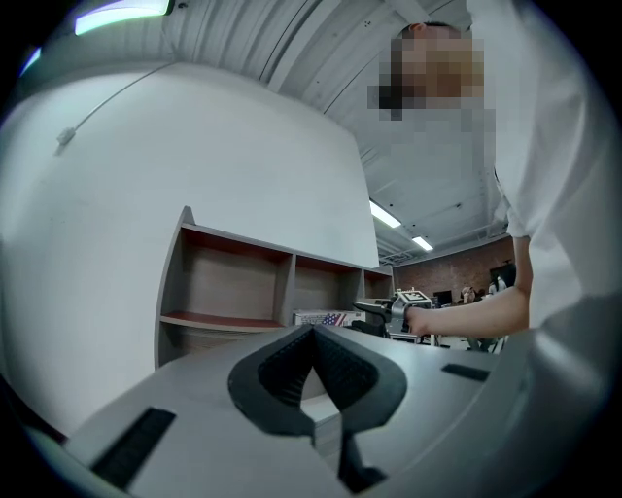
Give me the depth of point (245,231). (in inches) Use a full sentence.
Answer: The camera sees point (245,231) at a depth of 19.9 inches.
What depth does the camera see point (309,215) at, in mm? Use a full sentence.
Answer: The camera sees point (309,215) at a depth of 693 millimeters.
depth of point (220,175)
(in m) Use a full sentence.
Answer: Measured from the camera, point (220,175) is 0.500 meters away.
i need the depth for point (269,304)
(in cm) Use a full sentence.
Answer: The distance between the lens and point (269,304) is 46.6 centimeters.
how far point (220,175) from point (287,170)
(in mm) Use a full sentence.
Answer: A straight line from point (220,175) to point (287,170) would be 333 millimeters long.
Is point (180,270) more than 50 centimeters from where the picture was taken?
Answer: no
